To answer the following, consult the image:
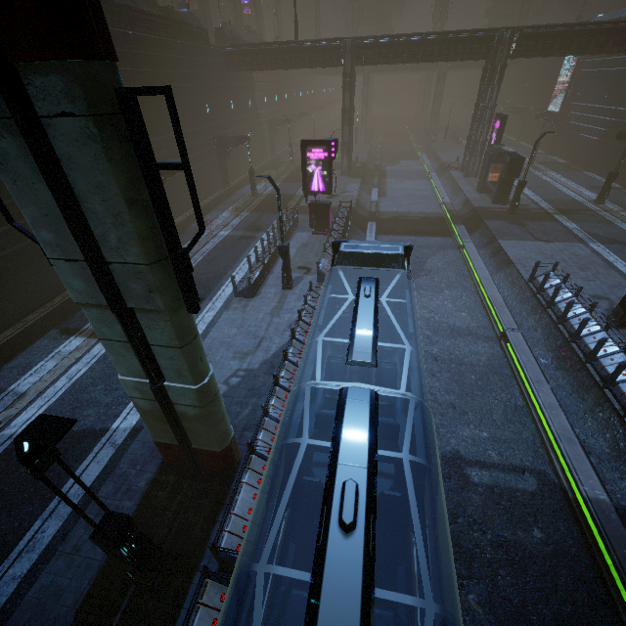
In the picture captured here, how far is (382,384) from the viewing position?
7273mm

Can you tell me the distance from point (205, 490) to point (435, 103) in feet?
236

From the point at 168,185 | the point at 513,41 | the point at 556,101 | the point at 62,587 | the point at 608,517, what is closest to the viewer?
the point at 62,587

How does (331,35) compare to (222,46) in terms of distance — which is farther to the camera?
(331,35)

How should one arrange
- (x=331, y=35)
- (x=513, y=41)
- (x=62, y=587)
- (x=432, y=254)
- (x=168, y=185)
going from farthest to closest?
(x=331, y=35), (x=513, y=41), (x=168, y=185), (x=432, y=254), (x=62, y=587)

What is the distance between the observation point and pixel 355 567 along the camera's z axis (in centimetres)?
295

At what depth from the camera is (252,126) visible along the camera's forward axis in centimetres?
4044

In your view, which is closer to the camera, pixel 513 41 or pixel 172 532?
pixel 172 532

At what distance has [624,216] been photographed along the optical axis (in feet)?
77.1

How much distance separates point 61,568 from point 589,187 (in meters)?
43.2

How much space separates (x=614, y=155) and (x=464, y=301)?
98.5 feet

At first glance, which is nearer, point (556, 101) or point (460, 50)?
point (460, 50)

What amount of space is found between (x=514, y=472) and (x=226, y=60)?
40.4 metres

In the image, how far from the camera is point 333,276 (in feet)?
33.1

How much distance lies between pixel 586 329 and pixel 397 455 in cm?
1311

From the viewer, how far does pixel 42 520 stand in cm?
804

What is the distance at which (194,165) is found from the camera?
28.7 metres

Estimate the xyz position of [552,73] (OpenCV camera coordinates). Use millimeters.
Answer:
(33523, -33523, 43875)

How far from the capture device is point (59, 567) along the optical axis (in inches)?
285

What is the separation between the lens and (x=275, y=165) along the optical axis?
140ft

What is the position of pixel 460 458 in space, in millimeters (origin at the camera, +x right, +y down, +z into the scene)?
(4758, 4695, 10117)

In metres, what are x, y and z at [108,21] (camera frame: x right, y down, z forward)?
(-12.47, -17.77, 19.05)

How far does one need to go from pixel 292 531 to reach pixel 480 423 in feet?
29.9
